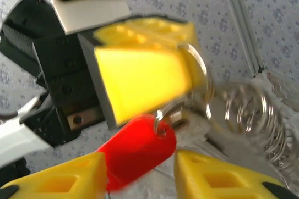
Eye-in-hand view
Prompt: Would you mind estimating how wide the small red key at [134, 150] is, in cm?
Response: 2.1 cm

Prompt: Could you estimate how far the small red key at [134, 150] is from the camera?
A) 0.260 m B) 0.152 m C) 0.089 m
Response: C) 0.089 m

